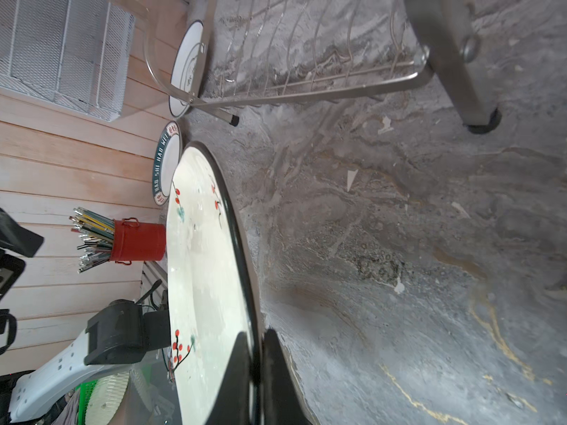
(1) What's the distance to the point at x=460, y=95 from the camera position?
Solution: 13.4 cm
(2) What's the distance to the point at x=204, y=270 from the camera position?
Solution: 17.0 cm
(3) What's the distance to the point at x=529, y=78 from the camera position?
Solution: 15.9 cm
(4) What's the distance to the point at x=415, y=249 from the camera position?
Solution: 18.9 cm
(5) What's the distance to the point at x=370, y=394 from the camera position?
Solution: 19.9 cm
(6) What's the distance to the point at x=187, y=400 from the camera position?
Solution: 18.1 cm
(7) Depth to the point at x=531, y=214, please.
Solution: 15.3 cm
